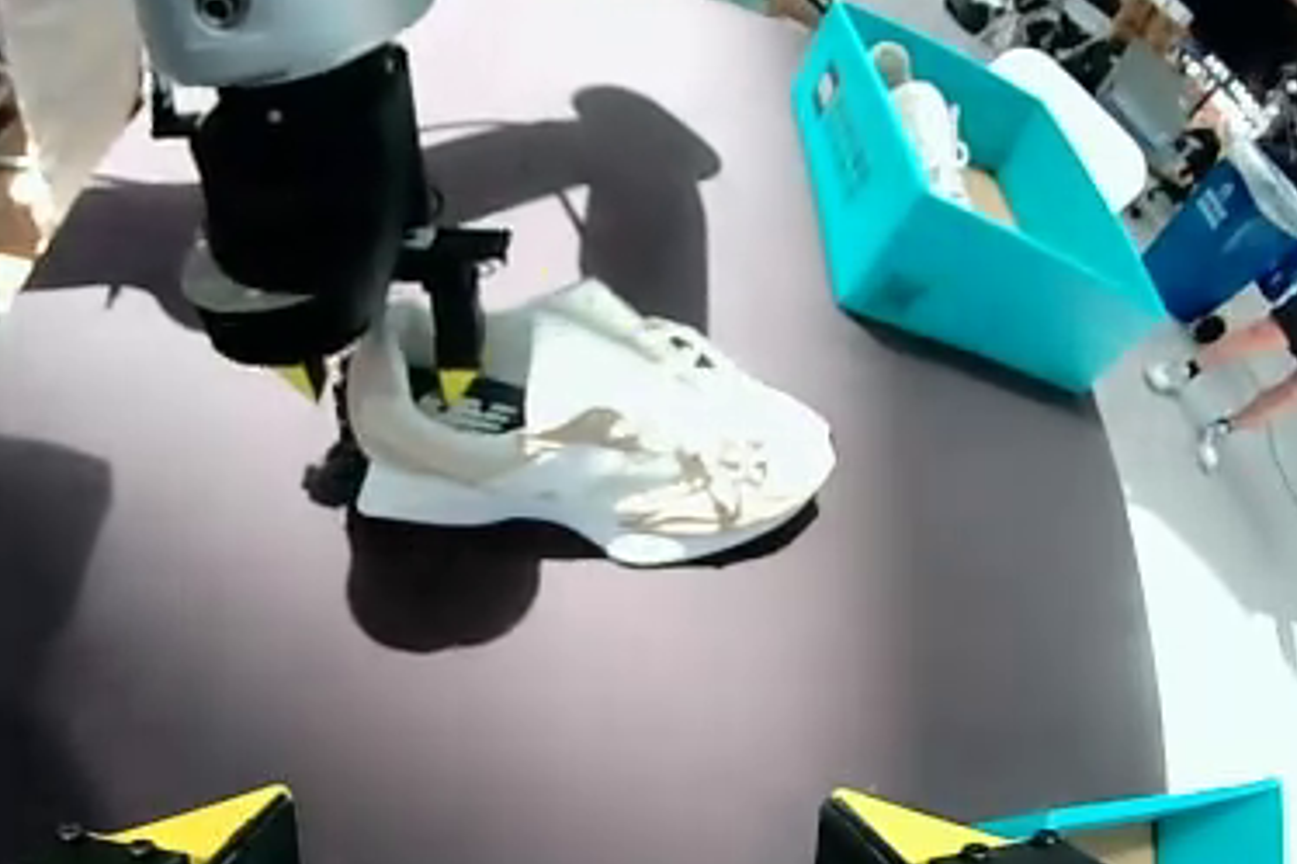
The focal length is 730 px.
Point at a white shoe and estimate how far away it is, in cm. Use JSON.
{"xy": [608, 428], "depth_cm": 34.4}
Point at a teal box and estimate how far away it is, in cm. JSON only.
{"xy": [1049, 300], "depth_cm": 49.3}
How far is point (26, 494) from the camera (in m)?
0.364
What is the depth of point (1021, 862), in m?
0.075
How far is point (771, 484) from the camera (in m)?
0.404
